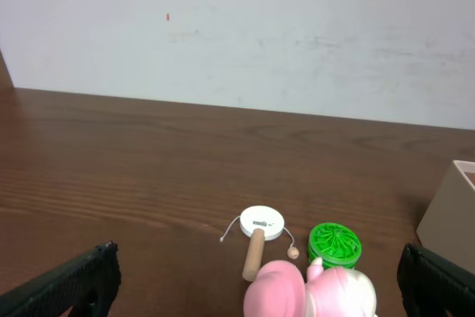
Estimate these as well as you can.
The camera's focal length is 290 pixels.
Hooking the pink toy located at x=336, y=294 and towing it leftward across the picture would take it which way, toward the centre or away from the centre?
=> Toward the centre.
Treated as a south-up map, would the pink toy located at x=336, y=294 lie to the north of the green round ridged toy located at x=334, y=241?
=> Yes.
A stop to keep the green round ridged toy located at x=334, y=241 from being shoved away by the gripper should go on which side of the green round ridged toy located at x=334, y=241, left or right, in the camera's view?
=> Right.
